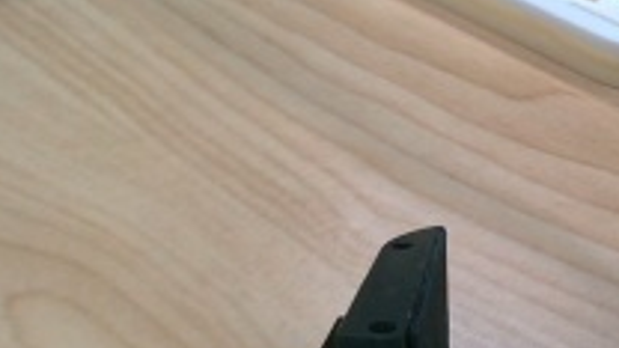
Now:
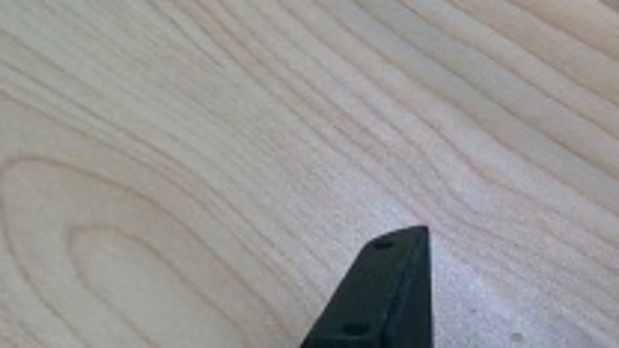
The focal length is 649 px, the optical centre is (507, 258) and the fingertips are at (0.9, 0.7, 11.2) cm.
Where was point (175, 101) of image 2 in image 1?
[100, 176]
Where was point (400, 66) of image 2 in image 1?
[302, 123]
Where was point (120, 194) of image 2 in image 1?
[52, 263]
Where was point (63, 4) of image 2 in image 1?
out of view
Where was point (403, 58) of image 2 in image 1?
[305, 114]
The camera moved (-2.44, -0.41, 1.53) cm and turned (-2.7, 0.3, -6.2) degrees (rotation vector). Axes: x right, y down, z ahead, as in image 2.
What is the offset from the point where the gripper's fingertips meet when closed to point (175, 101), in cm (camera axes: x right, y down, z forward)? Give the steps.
Match in image 1: (100, 176)
Lens distortion: small
Without the rotation = (100, 176) rotated by (2.7, -0.3, 6.2) degrees = (105, 100)
Parallax in x = 105 - 175 = -70 px
Pixels from centre = 105 - 507 = -402 px
Depth = (focal length * move right - pixels from centre * move ahead) / parallax = (649 * (-2.44) - (-402) * 1.53) / (-70) = (-1583.56 - (-615.06)) / (-70) = -968.5 / (-70) = 13.8 cm
Right of the camera = (x - centre x) * depth / focal length = (175 - 507) * 13.8 / 649 = -7.1 cm
Down from the camera = (y - centre y) * depth / focal length = (101 - 258) * 13.8 / 649 = -3.3 cm
Offset = (right, down, depth) - fingertips = (-7.1, -3.3, 13.8) - (0.9, 0.7, 11.2) = (-8.0, -4.0, 2.6) cm
Would the fingertips close on that exact spot? no
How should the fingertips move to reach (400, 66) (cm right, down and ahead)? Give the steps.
Match in image 1: (302, 123)
Lens distortion: small
Without the rotation = (302, 123) rotated by (2.7, -0.3, 6.2) degrees = (313, 69)
Parallax in x = 313 - 400 = -87 px
Pixels from centre = 313 - 507 = -194 px
Depth = (focal length * move right - pixels from centre * move ahead) / parallax = (649 * (-2.44) - (-194) * 1.53) / (-87) = (-1583.56 - (-296.82)) / (-87) = -1286.74 / (-87) = 14.8 cm
Right of the camera = (x - centre x) * depth / focal length = (400 - 507) * 14.8 / 649 = -2.4 cm
Down from the camera = (y - centre y) * depth / focal length = (66 - 258) * 14.8 / 649 = -4.4 cm
Offset = (right, down, depth) - fingertips = (-2.4, -4.4, 14.8) - (0.9, 0.7, 11.2) = (-3.3, -5.1, 3.6) cm
Would the fingertips close on that exact spot? no
